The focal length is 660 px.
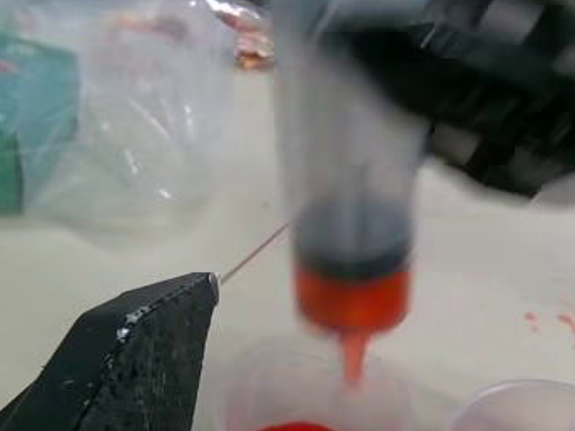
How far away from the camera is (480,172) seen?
196mm

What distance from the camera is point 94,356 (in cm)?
7.1

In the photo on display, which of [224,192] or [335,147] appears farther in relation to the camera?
[224,192]

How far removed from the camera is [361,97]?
16.2 centimetres

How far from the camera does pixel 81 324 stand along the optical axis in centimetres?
7.8

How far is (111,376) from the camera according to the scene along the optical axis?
69 millimetres

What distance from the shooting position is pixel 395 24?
0.491ft

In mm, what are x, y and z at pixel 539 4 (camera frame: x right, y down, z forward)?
(75, -64, 194)

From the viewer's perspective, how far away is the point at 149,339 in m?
0.078

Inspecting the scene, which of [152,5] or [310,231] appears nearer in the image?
[310,231]

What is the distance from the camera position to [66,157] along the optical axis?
1.572ft

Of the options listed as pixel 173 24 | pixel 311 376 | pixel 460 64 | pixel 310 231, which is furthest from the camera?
pixel 173 24

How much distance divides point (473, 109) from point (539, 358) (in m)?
0.285

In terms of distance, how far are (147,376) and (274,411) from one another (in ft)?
0.708

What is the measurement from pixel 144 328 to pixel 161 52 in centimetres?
47.9

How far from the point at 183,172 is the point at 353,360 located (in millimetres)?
315

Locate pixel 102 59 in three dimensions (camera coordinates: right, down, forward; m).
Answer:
(-0.137, -0.117, 0.526)

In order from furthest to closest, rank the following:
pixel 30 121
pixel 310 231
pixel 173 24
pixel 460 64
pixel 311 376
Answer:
pixel 173 24 > pixel 30 121 > pixel 311 376 > pixel 310 231 > pixel 460 64

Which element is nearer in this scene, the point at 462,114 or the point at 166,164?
the point at 462,114

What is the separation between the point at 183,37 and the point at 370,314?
1.256 feet

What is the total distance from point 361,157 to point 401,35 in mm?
36

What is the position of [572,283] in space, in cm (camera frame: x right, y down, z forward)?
(21.1, 5.0, 46.9)

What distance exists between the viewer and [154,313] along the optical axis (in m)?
0.080
